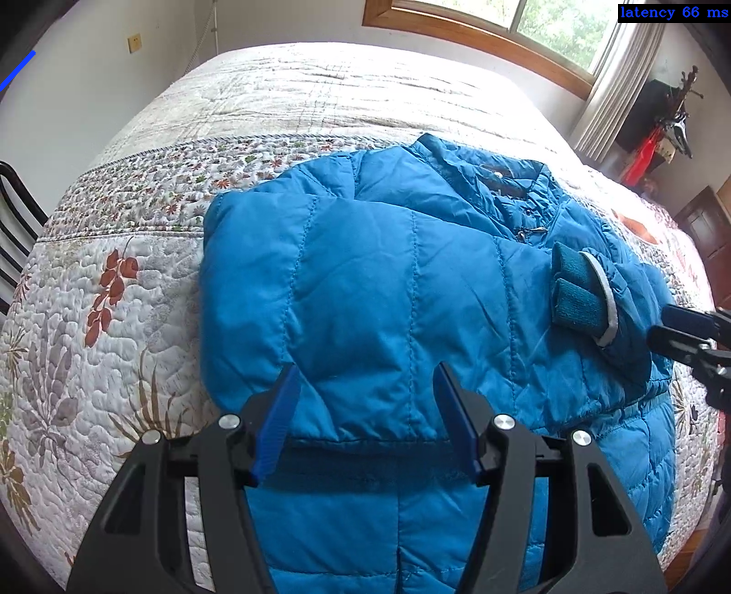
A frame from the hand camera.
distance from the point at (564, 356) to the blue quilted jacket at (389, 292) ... 5.0 inches
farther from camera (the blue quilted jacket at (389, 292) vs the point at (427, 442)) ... the blue quilted jacket at (389, 292)
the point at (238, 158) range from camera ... 10.4 inches
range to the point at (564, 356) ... 5.9 inches
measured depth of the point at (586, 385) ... 5.5 inches
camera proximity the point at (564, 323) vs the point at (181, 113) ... the point at (564, 323)
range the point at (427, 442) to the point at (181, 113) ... 22.9 inches
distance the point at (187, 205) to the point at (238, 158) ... 3.2 inches
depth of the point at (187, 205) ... 8.9 inches
